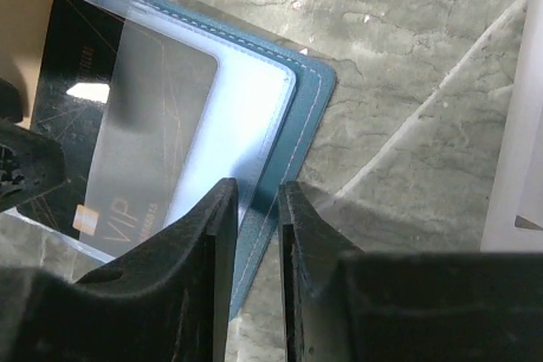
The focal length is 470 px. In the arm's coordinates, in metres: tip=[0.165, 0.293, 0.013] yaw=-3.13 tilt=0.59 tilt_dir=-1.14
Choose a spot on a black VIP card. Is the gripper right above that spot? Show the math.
Black VIP card: pixel (123, 90)
Spot straight below the gripper: (267, 185)
Gap right in the image ≈ -0.047 m
Gap up in the image ≈ 0.029 m
Image right, in the arm's axes = (cos(yaw), sin(yaw)) = (cos(-3.13), sin(-3.13)) = (-1.000, -0.012)
Image up, in the arm's axes = (-sin(yaw), cos(yaw)) = (0.012, -1.000)
Move = gap right · image right + gap up · image up = -0.047 · (-1.000, -0.012) + 0.029 · (0.012, -1.000) = (0.047, -0.028) m
New position = tip + move = (0.165, 0.293) + (0.047, -0.028) = (0.212, 0.265) m
Distance to move = √(0.047² + (-0.028)²) = 0.055 m
Lined up (within 0.02 m)? 0.055 ≥ 0.02, so no
